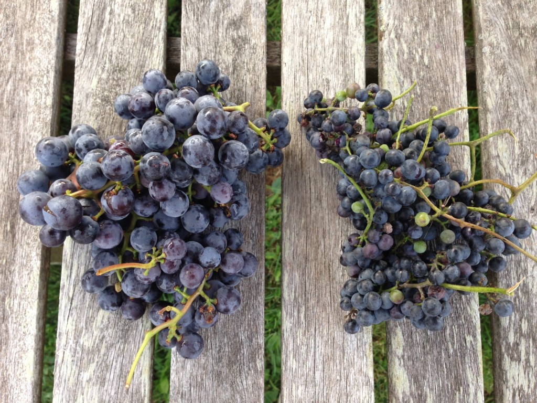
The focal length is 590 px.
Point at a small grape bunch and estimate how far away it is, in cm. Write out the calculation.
Position in the image: (159, 202)
Endpoints: (127, 382), (199, 62)
Size in the image = sqrt((199 - 127)^2 + (382 - 62)^2) = 328 px
Real size: about 16.3 cm
Distance from the camera = focal length * real size / size in the image = 590 * 16.3 / 328 = 29.3 cm
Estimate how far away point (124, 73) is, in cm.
34.8
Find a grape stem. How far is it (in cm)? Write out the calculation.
Position in the image: (461, 288)
Endpoints: (384, 290), (515, 289)
Size in the image = sqrt((515 - 384)^2 + (290 - 289)^2) = 131 px
Real size: about 6.3 cm
Distance from the camera = focal length * real size / size in the image = 590 * 6.3 / 131 = 28.4 cm
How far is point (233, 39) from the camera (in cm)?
35.3
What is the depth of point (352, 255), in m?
0.312
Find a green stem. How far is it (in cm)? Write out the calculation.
Position in the image: (161, 327)
Endpoints: (125, 387), (210, 270)
Size in the image = sqrt((210 - 125)^2 + (387 - 270)^2) = 145 px
Real size: about 6.9 cm
Distance from the camera = focal length * real size / size in the image = 590 * 6.9 / 145 = 28.1 cm
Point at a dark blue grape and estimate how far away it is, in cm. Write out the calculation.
Position in the image: (158, 134)
Endpoints: (147, 121), (170, 147)
Size in the image = sqrt((170 - 147)^2 + (147 - 121)^2) = 35 px
Real size: about 1.6 cm
Distance from the camera = focal length * real size / size in the image = 590 * 1.6 / 35 = 27.0 cm
